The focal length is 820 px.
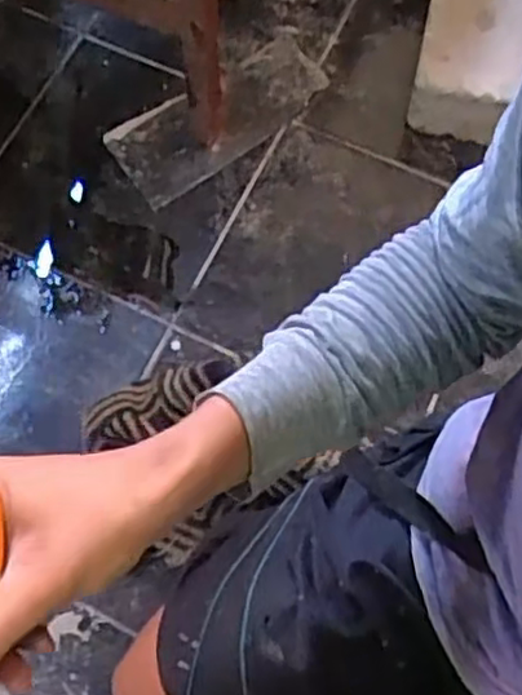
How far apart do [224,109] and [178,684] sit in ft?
2.05

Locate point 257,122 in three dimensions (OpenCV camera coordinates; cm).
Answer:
(-0.4, -27.4, 97.9)

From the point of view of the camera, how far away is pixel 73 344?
0.94 m

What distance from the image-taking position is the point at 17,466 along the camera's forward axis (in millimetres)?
352

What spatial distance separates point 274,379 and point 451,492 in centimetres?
22.1

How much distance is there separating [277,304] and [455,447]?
38.7 centimetres

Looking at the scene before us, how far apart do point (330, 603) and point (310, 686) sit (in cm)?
6.4

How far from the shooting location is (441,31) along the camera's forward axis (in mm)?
863

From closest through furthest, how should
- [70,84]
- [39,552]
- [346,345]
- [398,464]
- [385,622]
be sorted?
[39,552]
[346,345]
[385,622]
[398,464]
[70,84]

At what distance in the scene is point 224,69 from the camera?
39.28 inches

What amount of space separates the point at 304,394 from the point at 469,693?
27.3 centimetres

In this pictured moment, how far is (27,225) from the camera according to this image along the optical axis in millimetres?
993

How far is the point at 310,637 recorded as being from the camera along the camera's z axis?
0.61 metres

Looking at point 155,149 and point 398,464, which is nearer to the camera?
point 398,464

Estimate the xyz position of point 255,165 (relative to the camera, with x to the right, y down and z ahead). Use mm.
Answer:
(-7, -220, 977)

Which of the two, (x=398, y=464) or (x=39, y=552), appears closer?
(x=39, y=552)

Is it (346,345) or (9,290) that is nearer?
(346,345)

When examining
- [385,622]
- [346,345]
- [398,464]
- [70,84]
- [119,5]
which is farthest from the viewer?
[70,84]

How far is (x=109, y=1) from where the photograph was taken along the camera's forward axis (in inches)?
32.52

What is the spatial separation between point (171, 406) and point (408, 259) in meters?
0.44

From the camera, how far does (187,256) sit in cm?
95.9

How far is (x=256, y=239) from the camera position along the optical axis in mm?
943

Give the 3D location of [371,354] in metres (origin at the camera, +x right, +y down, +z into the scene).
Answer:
(0.058, 0.003, 0.425)
